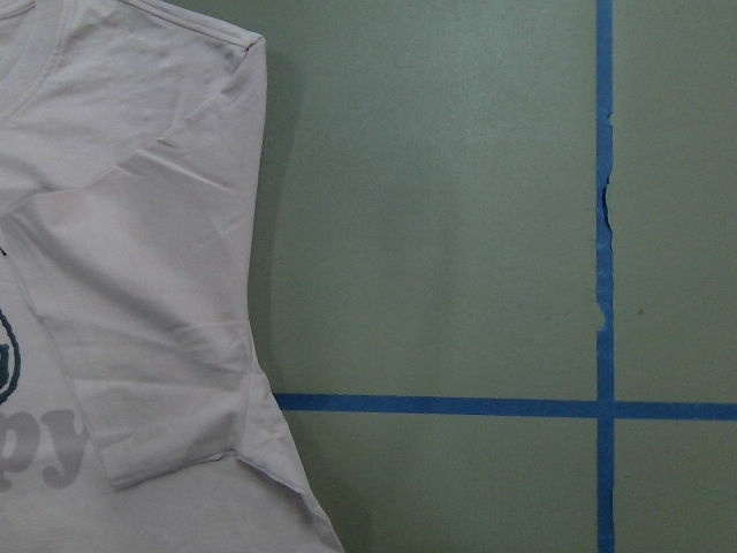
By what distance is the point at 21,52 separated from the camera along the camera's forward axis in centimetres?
32.8

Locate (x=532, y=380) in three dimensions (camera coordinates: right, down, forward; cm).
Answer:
(9.4, 6.2, 30.9)

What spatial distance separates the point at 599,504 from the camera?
0.303 m

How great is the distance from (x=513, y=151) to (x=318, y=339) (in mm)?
162

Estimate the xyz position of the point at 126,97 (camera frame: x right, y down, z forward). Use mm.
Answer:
(-149, -108, 325)

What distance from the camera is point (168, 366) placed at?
0.306 metres

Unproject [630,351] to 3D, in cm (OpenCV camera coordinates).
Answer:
(15.2, 4.5, 31.1)

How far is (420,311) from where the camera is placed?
1.028 feet

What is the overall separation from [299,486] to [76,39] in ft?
0.981

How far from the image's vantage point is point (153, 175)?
0.320 meters

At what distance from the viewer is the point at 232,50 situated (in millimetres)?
325

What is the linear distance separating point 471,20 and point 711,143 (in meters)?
0.163

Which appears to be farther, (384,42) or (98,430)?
(384,42)

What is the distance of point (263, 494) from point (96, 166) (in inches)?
8.59

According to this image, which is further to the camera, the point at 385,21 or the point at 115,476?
the point at 385,21

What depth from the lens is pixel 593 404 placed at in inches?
12.13

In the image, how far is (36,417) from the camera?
0.306 meters

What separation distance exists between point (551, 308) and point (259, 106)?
211mm

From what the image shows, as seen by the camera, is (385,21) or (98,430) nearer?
(98,430)

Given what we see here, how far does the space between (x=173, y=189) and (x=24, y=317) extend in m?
0.115

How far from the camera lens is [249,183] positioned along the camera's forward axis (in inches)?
12.51
